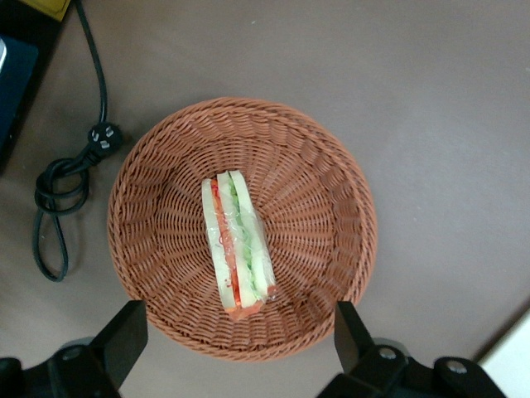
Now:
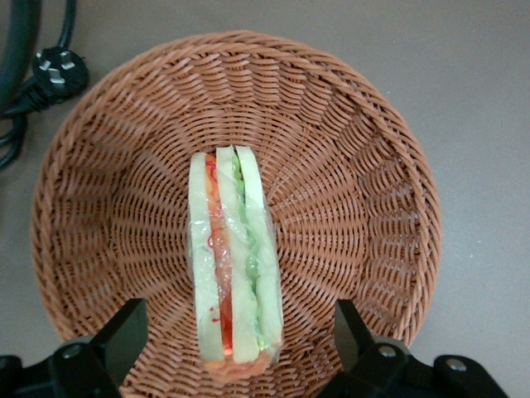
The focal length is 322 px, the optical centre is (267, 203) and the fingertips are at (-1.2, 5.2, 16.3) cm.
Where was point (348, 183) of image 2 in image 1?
[313, 182]
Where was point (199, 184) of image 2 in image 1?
[209, 203]
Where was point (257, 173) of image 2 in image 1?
[246, 189]
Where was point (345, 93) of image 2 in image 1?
[295, 128]
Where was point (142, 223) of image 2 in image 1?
[177, 230]
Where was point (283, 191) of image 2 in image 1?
[267, 196]
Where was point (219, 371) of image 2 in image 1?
[234, 314]
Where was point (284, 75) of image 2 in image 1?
[253, 120]
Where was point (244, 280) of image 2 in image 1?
[242, 261]
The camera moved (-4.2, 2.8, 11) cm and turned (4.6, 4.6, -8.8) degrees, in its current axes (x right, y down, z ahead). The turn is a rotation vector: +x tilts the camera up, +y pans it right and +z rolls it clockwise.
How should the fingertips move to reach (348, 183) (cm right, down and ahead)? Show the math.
Same point in image 1: (313, 182)
Lens distortion: small
Corrected for the turn = (313, 182) rotated by (-4.6, -4.6, 8.8) degrees = (288, 213)
Disparity in x = 288 - 348 = -60 px
Pixels from centre = 288 - 267 = 21 px
Depth = (focal length * move right - pixels from centre * move ahead) / disparity = (322 * (-4.2) - 21 * 11) / (-60) = (-1352.4 - 231) / (-60) = -1583.4 / (-60) = 26.4 cm
Right of the camera = (x - centre x) * depth / focal length = (348 - 267) * 26.4 / 322 = 6.6 cm
Down from the camera = (y - centre y) * depth / focal length = (183 - 203) * 26.4 / 322 = -1.6 cm
From the fingertips = (right, down, depth) - fingertips = (6.6, -1.6, 26.4) - (-1.2, 5.2, 16.3) = (7.8, -6.8, 10.1) cm
Is that point where the fingertips would close? no
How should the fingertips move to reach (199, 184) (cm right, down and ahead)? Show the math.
Same point in image 1: (209, 203)
Lens distortion: small
Corrected for the turn = (209, 203) rotated by (-4.6, -4.6, 8.8) degrees = (180, 218)
Disparity in y = 218 - 184 = 34 px
Pixels from centre = 218 - 203 = 15 px
Depth = (focal length * move down - pixels from centre * move ahead) / disparity = (322 * 2.8 - 15 * 11) / 34 = (901.6 - 165) / 34 = 736.6 / 34 = 21.7 cm
Right of the camera = (x - centre x) * depth / focal length = (199 - 267) * 21.7 / 322 = -4.6 cm
Down from the camera = (y - centre y) * depth / focal length = (184 - 203) * 21.7 / 322 = -1.3 cm
From the fingertips = (right, down, depth) - fingertips = (-4.6, -1.3, 21.7) - (-1.2, 5.2, 16.3) = (-3.4, -6.5, 5.4) cm
Is that point where the fingertips would close? no
